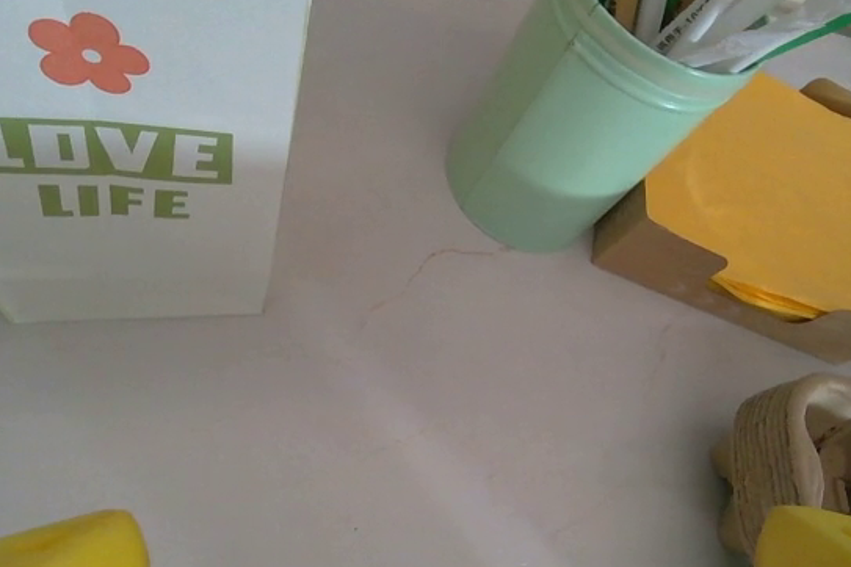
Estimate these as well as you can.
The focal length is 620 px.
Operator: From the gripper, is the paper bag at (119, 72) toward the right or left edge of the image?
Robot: Left.
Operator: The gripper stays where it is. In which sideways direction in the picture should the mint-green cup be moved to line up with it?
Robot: Left.
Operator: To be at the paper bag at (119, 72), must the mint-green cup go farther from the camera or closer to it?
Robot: Closer.
